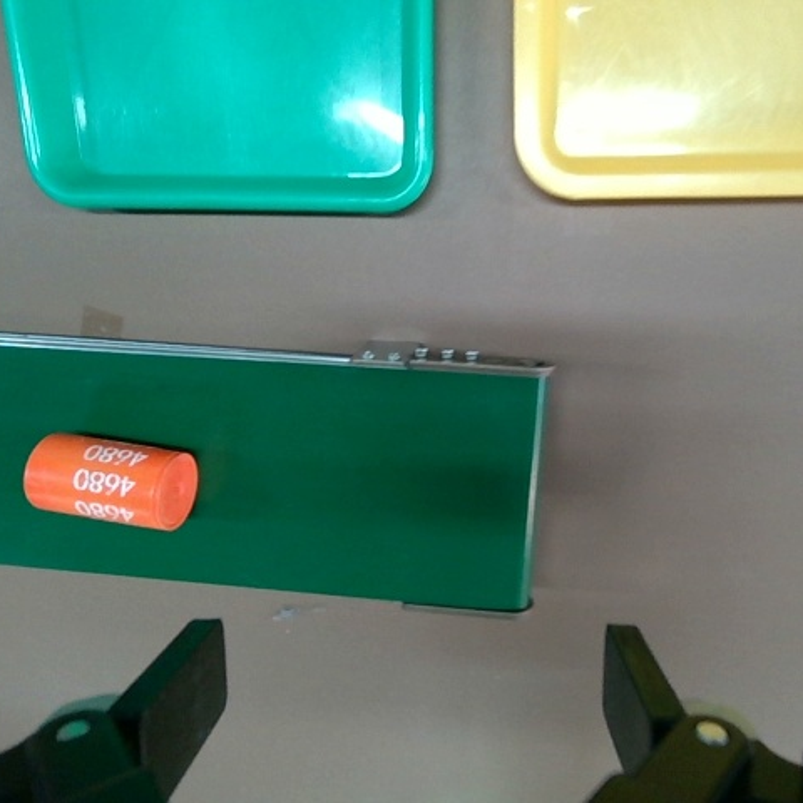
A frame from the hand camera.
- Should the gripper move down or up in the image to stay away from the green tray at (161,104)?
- Down
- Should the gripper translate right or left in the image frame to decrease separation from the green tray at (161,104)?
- Left
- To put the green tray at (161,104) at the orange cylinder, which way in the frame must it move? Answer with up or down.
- Down
